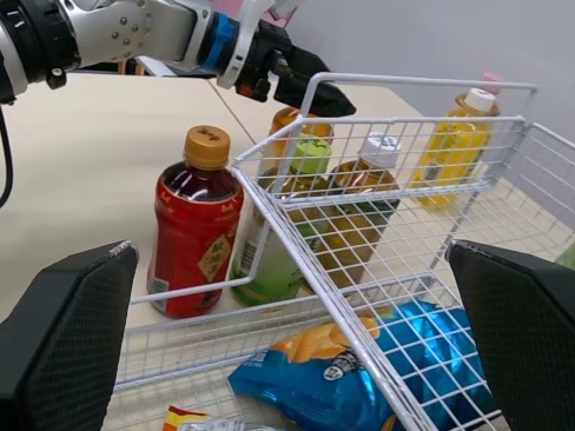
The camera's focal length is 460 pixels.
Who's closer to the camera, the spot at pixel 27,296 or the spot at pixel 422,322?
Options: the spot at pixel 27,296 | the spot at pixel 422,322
the spot at pixel 27,296
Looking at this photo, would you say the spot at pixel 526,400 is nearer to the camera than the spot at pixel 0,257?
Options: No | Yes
Yes
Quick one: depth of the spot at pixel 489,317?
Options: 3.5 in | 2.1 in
3.5 in
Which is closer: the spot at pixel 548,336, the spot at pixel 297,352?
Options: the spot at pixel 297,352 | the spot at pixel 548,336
the spot at pixel 548,336
